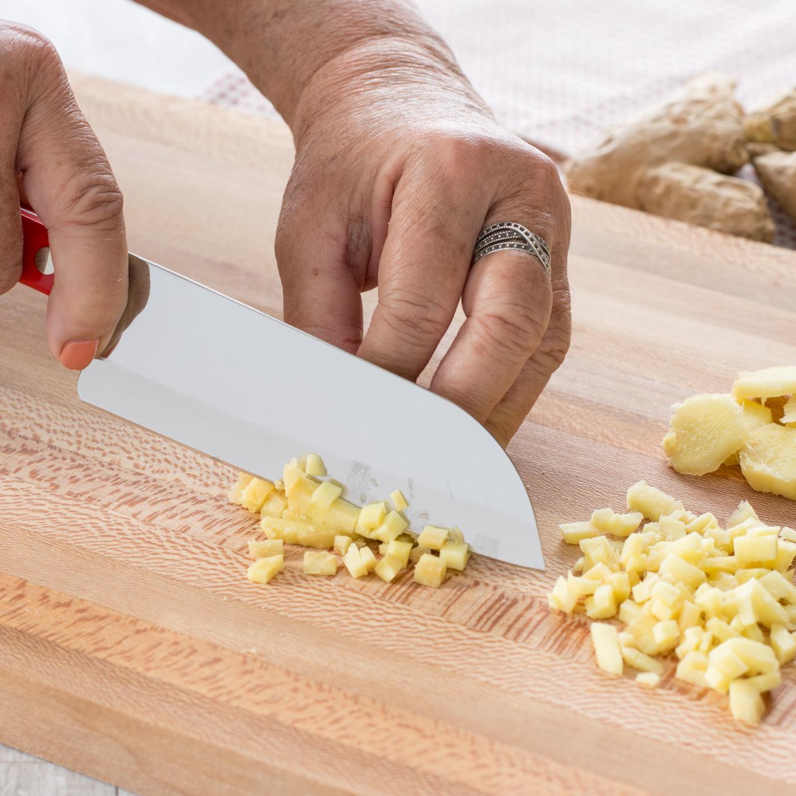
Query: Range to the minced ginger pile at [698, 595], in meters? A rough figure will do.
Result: 0.44
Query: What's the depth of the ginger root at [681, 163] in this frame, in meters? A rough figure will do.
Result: 0.67
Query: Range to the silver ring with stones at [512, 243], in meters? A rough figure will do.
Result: 0.46
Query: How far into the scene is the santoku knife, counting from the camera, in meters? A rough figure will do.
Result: 0.47
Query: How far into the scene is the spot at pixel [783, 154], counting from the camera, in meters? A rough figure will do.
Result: 0.69
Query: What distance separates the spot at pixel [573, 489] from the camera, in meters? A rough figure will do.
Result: 0.49
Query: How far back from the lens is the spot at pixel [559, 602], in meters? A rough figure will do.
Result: 0.45
